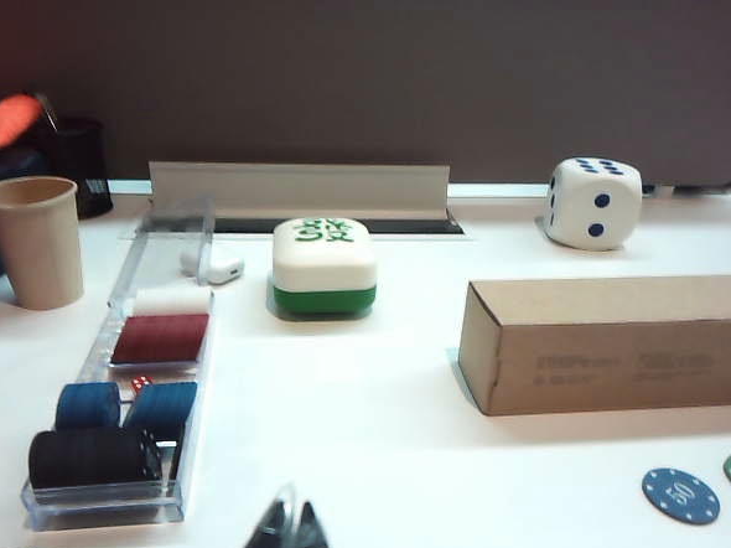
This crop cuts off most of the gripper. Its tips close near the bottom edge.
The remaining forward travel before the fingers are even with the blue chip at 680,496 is 15.5 centimetres.
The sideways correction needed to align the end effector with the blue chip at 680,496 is 19.1 centimetres right.
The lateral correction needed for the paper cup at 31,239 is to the left.
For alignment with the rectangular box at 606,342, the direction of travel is right.
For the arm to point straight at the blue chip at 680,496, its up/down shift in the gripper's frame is 16.5 centimetres down.
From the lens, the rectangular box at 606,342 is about 35.0 centimetres away.
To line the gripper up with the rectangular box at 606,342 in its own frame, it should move 16.9 centimetres right and 11.4 centimetres down.
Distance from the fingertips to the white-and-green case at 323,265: 35.3 centimetres.
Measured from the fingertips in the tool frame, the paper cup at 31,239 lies 23.5 centimetres left, 9.1 centimetres down and 33.5 centimetres forward.
